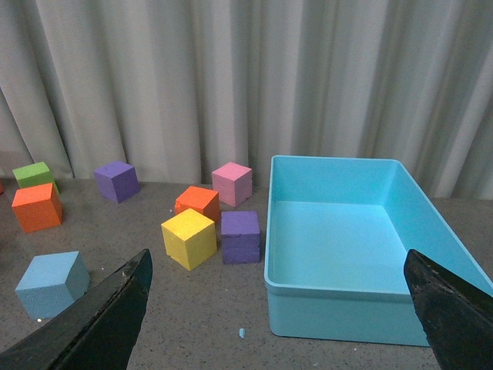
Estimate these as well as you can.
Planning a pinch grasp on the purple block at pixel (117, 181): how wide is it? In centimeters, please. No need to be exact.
~8 cm
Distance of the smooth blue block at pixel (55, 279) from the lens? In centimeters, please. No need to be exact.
~38 cm
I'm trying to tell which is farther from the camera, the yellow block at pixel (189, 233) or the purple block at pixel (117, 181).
the purple block
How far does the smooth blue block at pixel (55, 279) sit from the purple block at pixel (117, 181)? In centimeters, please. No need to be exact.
~28 cm
